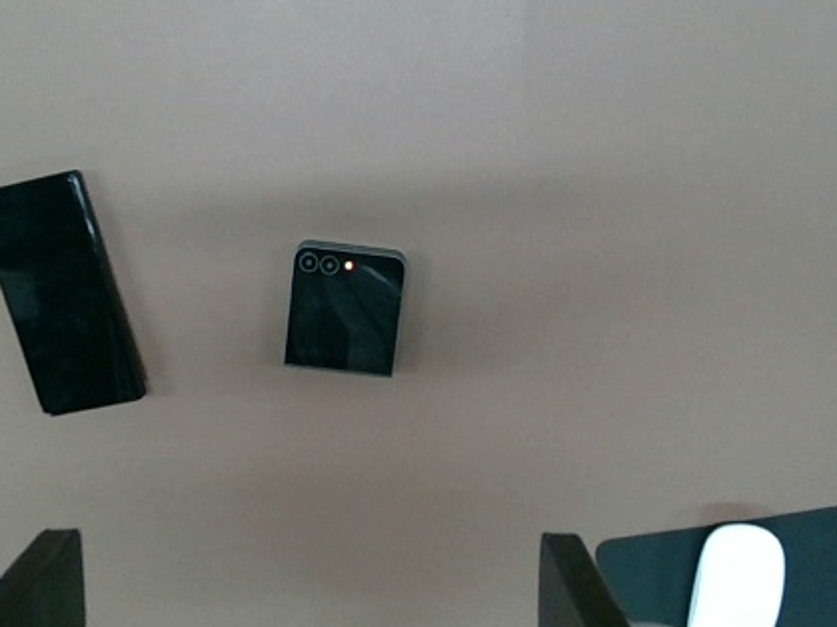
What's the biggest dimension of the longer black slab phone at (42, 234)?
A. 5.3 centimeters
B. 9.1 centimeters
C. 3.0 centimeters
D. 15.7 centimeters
D
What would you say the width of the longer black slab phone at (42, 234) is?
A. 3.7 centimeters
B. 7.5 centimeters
B
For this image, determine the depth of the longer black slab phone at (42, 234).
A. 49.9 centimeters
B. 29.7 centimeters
A
